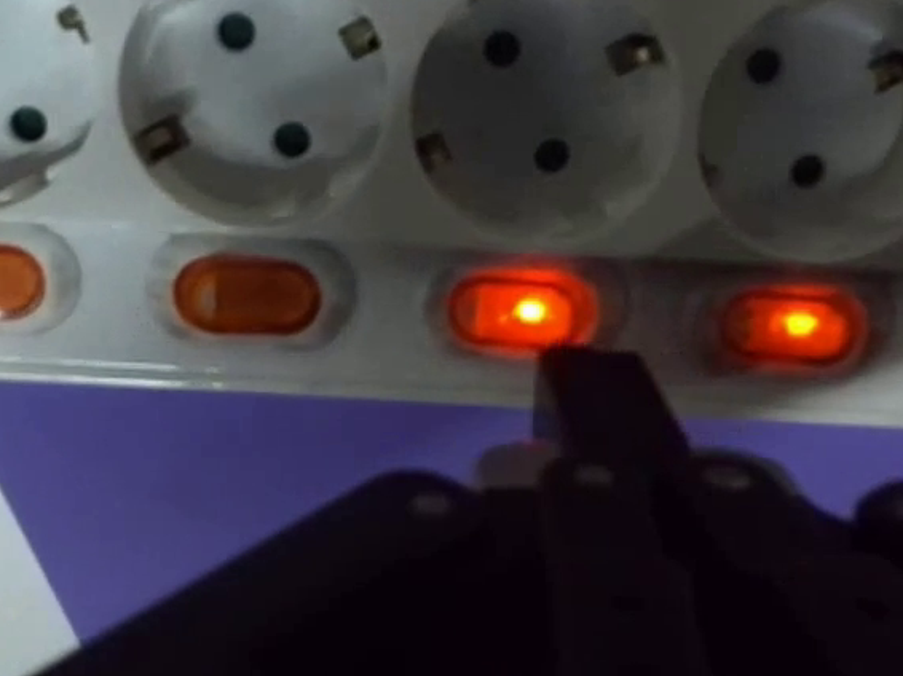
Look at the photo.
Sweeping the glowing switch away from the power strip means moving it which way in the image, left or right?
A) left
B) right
A
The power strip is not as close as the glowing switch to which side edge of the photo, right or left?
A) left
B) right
A
